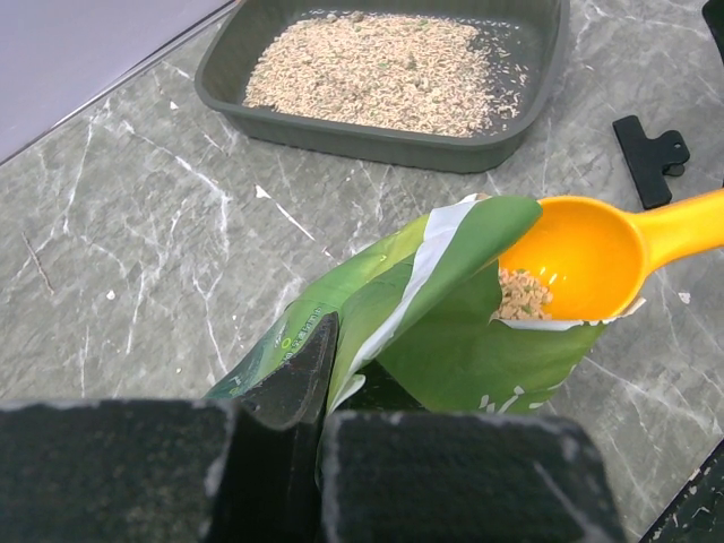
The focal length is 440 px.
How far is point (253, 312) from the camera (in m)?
0.395
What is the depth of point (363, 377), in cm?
9.3
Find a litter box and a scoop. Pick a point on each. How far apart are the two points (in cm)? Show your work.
Litter box: pixel (532, 27), depth ≈ 48.2 cm
Scoop: pixel (592, 251), depth ≈ 19.5 cm
Gap across the image ≈ 27.5 cm
Depth gap = 48.2 - 19.5 = 28.7 cm
Straight-line distance = sqrt(gap across the image^2 + depth gap^2) = sqrt(27.5^2 + 28.7^2) = 39.7 cm
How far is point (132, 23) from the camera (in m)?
0.580
